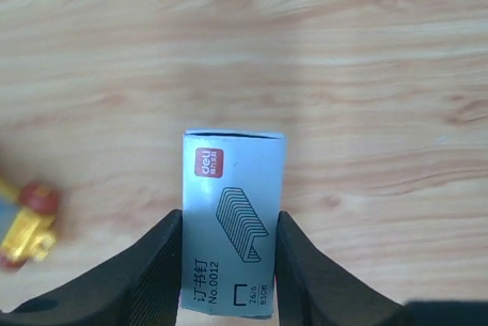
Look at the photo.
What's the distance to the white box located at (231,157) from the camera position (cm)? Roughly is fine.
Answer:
About 13 cm
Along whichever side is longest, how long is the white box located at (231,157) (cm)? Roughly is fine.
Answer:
About 5 cm
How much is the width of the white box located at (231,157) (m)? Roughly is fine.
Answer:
About 0.03 m
